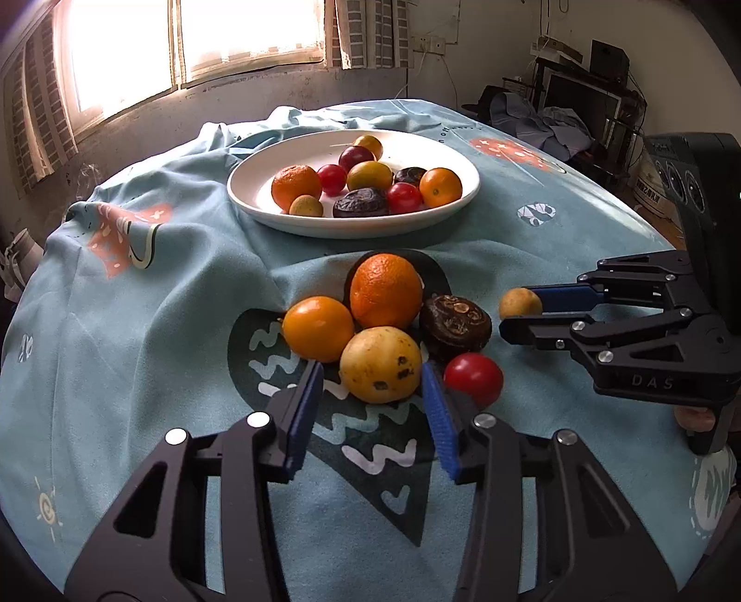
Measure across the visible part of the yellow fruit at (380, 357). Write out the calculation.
Physical size ≈ 3.6 cm
Edge pixels: (380, 326), (380, 403)
Size in pixels = 403 - 326 = 77 px
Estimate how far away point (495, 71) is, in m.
1.028
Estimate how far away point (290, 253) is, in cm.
20.9
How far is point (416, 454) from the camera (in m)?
0.118
